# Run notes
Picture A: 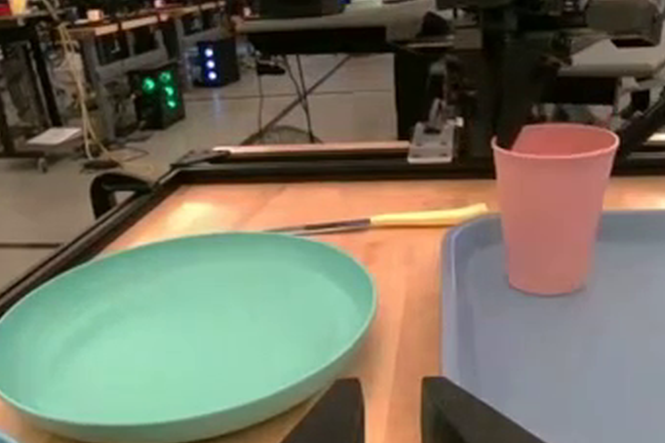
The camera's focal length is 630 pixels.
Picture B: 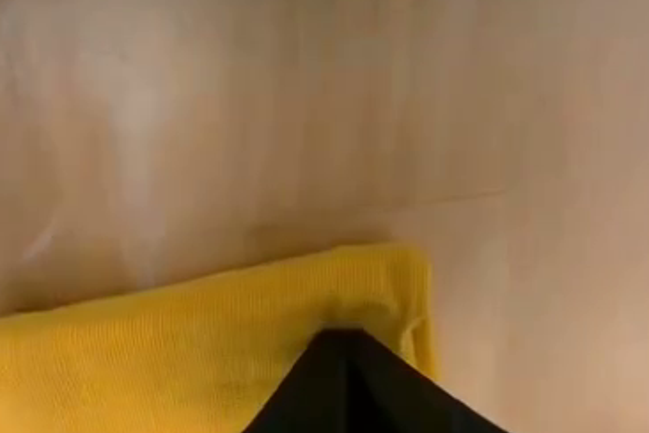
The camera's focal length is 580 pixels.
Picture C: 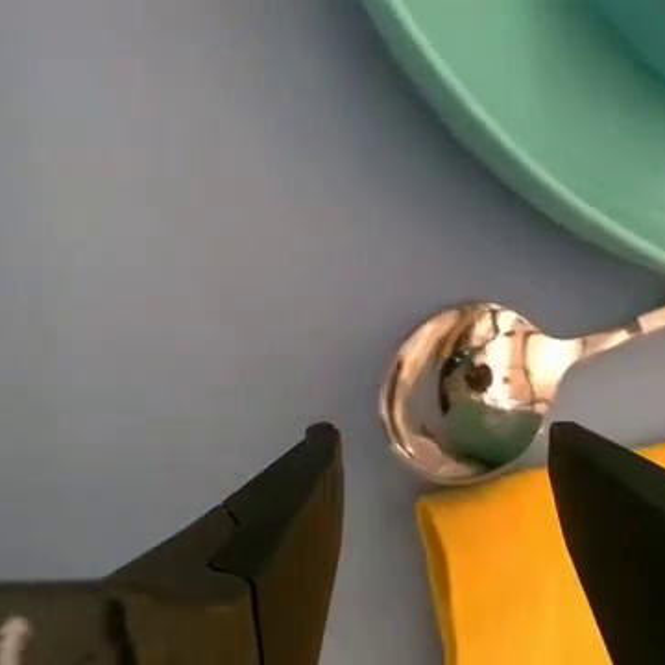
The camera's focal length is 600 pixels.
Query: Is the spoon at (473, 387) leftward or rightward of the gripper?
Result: right
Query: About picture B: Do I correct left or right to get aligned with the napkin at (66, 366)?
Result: left
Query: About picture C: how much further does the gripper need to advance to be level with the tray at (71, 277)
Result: 2.7 cm
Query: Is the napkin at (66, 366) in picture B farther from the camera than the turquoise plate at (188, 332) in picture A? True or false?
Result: false
